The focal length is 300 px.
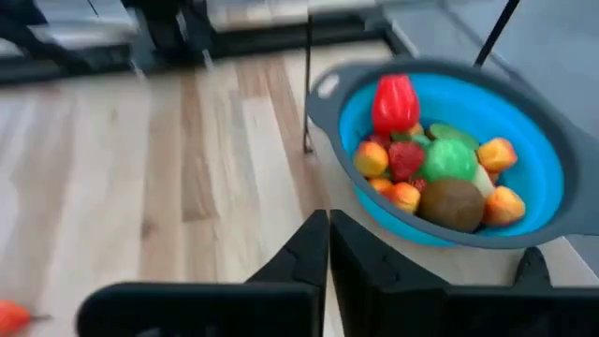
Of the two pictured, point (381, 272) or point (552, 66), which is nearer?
point (381, 272)

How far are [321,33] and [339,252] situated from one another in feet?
1.702

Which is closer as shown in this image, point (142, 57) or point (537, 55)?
point (142, 57)

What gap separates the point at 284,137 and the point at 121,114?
236 millimetres

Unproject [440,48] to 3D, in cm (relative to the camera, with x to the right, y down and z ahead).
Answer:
(94.2, -81.9, 203.3)

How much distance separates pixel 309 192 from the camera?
359 mm

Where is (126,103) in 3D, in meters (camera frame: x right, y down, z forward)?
(-0.254, -0.098, 0.444)

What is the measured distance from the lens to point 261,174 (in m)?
0.373

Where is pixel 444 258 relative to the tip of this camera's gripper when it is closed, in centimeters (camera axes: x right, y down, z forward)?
(11.4, 5.8, 15.4)

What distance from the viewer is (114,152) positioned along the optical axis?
390mm

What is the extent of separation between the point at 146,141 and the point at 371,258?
15.82 inches

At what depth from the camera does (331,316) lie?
280mm

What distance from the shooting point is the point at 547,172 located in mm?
248

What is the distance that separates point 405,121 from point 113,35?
0.520 meters

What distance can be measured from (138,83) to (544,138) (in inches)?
20.38

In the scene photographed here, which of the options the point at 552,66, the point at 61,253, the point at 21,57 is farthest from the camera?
the point at 552,66

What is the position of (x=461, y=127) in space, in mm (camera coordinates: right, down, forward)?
(168, -44, 315)

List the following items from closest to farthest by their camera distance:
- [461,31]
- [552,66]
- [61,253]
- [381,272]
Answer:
[381,272]
[61,253]
[552,66]
[461,31]

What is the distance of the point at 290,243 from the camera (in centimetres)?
7.7

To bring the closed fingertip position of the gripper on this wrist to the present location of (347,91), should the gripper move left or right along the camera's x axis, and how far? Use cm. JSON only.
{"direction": "right", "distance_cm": 3.2}

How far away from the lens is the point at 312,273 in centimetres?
6.2

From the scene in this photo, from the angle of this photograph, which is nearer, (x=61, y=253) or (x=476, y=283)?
(x=476, y=283)

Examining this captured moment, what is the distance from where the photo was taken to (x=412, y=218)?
199mm

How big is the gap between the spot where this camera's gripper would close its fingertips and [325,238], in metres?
0.029

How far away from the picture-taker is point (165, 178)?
36.7 centimetres

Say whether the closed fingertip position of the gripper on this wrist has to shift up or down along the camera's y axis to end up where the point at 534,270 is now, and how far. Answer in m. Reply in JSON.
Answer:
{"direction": "down", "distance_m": 0.063}

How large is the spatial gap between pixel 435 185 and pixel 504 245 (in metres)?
0.071
